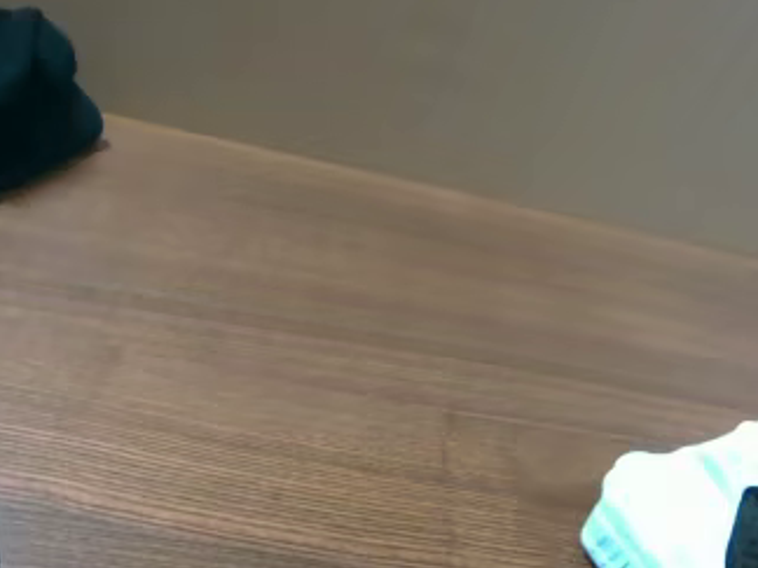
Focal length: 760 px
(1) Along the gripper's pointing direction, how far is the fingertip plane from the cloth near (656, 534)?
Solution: 15.0 centimetres
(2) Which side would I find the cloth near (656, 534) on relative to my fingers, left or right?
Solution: right
